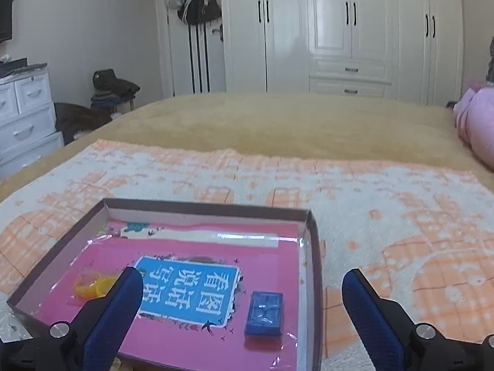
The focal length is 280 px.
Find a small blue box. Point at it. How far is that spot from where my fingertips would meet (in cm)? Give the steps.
Where the fingertips would meet: at (244, 275), depth: about 12.9 cm
Small blue box: at (264, 315), depth: about 22.4 cm
Forward = object depth - fingertip depth = 22.4 - 12.9 = 9.5 cm
Right of the fingertips: about 1.7 cm
Down from the fingertips: about 6.3 cm
Straight-line distance = sqrt(forward^2 + right^2 + down^2) = sqrt(9.5^2 + 1.7^2 + 6.3^2) = 11.5 cm
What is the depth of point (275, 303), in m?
0.24
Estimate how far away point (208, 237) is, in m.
0.36
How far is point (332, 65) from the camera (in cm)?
229.0
